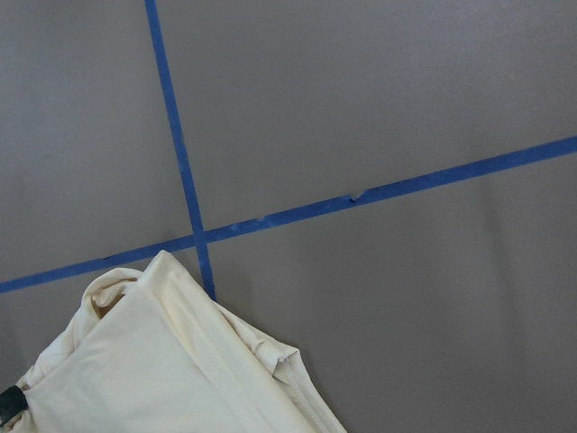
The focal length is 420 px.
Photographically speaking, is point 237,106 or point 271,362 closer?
point 271,362

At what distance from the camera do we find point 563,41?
0.266 metres

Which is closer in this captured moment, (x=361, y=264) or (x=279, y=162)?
(x=361, y=264)

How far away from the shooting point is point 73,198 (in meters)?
0.376

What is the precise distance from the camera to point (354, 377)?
297mm

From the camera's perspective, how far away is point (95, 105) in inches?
14.68

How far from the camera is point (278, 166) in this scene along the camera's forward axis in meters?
0.316

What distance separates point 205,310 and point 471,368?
191 mm

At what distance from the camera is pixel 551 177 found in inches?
10.44

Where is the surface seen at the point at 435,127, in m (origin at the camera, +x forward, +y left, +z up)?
(0.285, -0.099, 0.060)

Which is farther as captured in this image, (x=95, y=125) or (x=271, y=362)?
(x=95, y=125)

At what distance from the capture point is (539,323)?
0.265 meters

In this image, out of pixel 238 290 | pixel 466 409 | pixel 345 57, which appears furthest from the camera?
pixel 238 290

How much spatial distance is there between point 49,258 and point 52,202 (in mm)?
51

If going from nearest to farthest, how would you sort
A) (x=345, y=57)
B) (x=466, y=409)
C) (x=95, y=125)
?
(x=466, y=409) < (x=345, y=57) < (x=95, y=125)

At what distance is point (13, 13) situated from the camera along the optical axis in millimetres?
408

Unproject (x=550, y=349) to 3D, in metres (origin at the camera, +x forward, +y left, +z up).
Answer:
(0.263, -0.165, -0.085)

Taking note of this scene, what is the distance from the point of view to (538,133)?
268 mm

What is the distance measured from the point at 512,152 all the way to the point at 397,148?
0.240 ft

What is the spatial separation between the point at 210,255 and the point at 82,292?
0.132 meters

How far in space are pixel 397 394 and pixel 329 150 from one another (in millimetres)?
178

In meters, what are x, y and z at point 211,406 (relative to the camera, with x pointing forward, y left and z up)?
(0.323, 0.061, -0.148)

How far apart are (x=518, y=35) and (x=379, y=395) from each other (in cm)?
26.0
